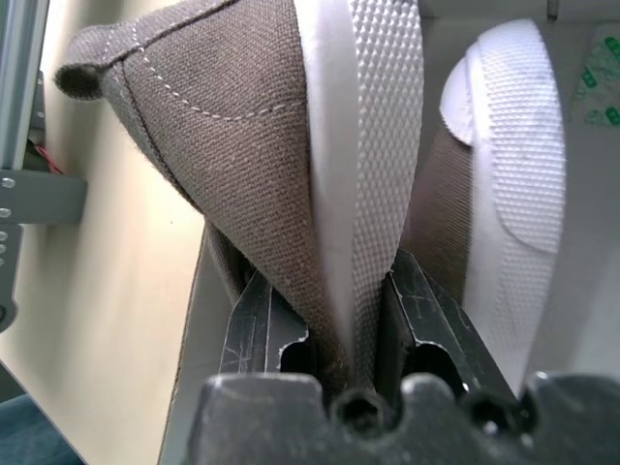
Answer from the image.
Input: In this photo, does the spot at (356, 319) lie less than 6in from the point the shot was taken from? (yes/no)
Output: yes
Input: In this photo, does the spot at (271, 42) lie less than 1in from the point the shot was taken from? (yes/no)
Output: no
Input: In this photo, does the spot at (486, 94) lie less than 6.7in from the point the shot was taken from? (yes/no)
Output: yes
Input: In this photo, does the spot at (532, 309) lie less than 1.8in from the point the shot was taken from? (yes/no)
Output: no
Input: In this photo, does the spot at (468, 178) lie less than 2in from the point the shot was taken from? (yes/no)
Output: no
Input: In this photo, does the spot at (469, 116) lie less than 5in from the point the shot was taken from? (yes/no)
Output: yes
